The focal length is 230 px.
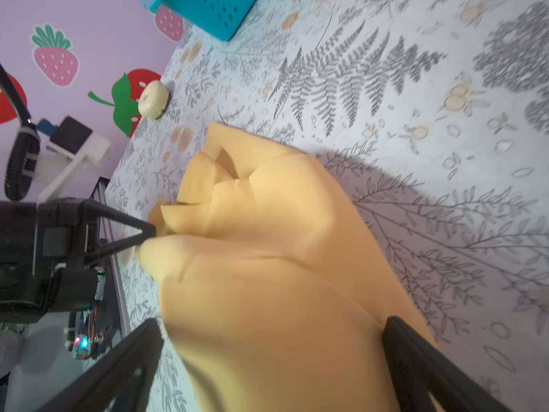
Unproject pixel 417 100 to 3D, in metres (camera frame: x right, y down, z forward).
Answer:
(0.098, -0.068, 0.157)

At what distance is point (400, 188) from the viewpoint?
0.494ft

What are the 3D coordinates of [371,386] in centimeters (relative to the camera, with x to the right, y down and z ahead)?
(3.7, 6.4, 8.9)

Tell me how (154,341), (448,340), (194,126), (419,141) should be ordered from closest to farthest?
1. (154,341)
2. (448,340)
3. (419,141)
4. (194,126)

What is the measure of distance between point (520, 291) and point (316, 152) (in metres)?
0.142

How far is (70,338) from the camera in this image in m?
0.399

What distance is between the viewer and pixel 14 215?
217 millimetres

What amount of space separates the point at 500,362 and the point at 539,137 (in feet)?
0.340

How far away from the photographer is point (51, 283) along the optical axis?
33.3cm

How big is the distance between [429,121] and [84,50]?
63.1cm

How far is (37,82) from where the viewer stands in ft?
1.458

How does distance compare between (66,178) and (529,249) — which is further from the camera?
(66,178)

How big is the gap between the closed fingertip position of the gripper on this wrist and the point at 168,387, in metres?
0.220

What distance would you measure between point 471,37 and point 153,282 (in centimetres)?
38.2

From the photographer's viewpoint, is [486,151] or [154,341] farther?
[486,151]

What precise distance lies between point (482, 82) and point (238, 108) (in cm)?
23.1

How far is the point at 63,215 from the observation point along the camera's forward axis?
21.8 cm

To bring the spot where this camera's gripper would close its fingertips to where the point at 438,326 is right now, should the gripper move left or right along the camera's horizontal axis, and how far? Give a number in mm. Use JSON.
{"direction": "right", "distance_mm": 88}

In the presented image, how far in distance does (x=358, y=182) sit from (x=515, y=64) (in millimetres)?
102

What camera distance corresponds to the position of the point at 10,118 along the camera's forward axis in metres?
0.448

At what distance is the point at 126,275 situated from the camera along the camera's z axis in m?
0.363

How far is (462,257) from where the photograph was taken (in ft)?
0.406

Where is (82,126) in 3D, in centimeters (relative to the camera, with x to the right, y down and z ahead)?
(-20.4, -7.9, 24.1)

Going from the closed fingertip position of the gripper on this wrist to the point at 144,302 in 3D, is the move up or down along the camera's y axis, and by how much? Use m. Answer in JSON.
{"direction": "down", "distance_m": 0.073}

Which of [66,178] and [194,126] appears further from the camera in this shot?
[194,126]

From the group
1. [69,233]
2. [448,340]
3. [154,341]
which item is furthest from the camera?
[69,233]

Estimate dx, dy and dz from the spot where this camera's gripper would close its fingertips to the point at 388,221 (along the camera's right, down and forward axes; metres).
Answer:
(0.076, -0.039, 0.055)
